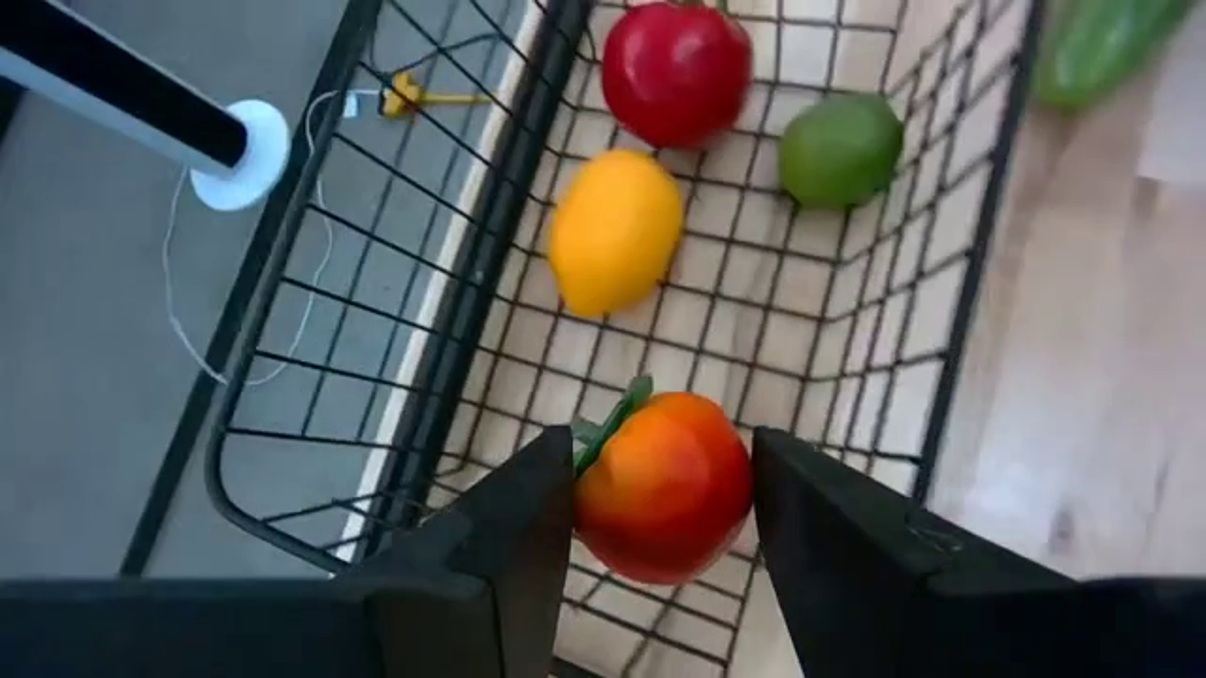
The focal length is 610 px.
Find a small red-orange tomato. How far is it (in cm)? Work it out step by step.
Pixel: (664, 483)
Endpoints: (606, 567), (728, 420)
Size in pixels = √((728 - 606)² + (567 - 420)²) = 191 px
Real size ≈ 3.3 cm
Depth = focal length × real size / size in pixels = 610 × 3.3 / 191 = 10.5 cm
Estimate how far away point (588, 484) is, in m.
0.104
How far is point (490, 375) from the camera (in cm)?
32.0
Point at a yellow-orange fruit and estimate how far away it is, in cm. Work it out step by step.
Pixel: (613, 230)
Endpoints: (610, 313), (622, 150)
Size in pixels = √((622 - 610)² + (313 - 150)²) = 163 px
Real size ≈ 7.2 cm
Depth = focal length × real size / size in pixels = 610 × 7.2 / 163 = 26.9 cm
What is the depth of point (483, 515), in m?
0.072
